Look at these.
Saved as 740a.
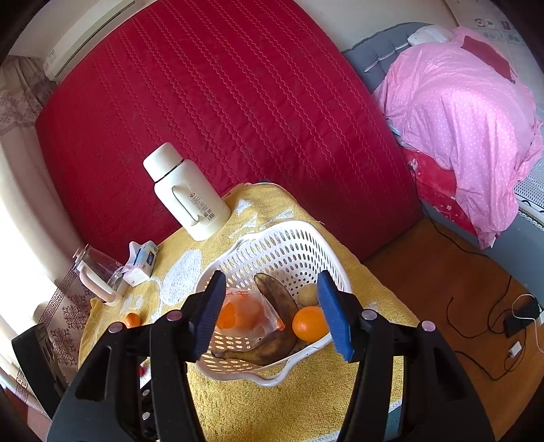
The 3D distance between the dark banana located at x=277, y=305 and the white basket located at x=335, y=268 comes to 8.0 cm.
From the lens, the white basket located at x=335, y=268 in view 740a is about 17.9 cm away.
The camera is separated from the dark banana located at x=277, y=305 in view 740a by 21.6 cm.
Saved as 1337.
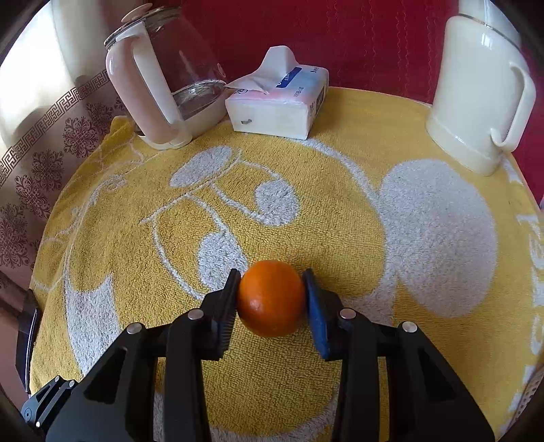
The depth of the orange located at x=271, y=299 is 9.0 cm.
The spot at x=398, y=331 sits 6.1 cm from the camera.
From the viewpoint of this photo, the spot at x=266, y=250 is 14.1 cm away.
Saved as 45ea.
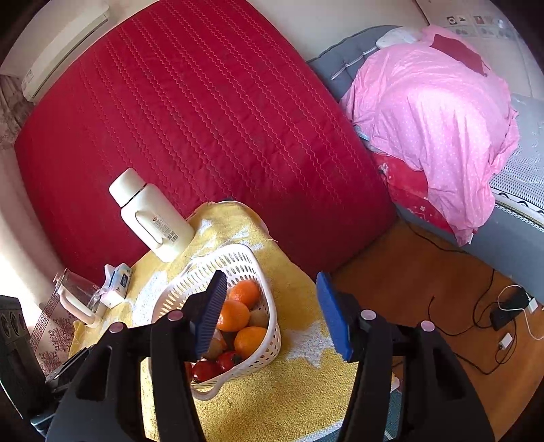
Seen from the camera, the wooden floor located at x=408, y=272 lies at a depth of 82.6 cm.
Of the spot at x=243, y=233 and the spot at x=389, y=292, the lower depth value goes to the spot at x=243, y=233.
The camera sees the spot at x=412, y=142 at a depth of 69.3 cm.
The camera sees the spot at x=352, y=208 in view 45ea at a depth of 99.8 cm.
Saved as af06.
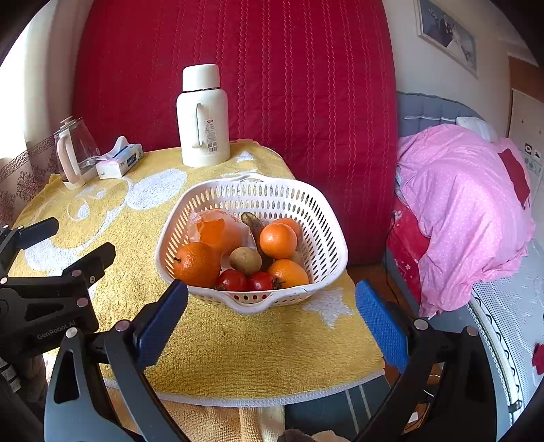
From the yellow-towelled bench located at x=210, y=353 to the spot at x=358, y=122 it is 103.1 cm.
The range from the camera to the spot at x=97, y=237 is 26.5 cm.
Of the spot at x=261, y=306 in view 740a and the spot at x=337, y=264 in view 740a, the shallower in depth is the spot at x=337, y=264 in view 740a.
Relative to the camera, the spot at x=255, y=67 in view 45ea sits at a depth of 80.0 cm.
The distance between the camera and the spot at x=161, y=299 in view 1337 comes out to 13.3 cm.
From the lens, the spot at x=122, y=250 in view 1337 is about 15.9 cm away.
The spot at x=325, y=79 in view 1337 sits 21.9 cm from the camera.
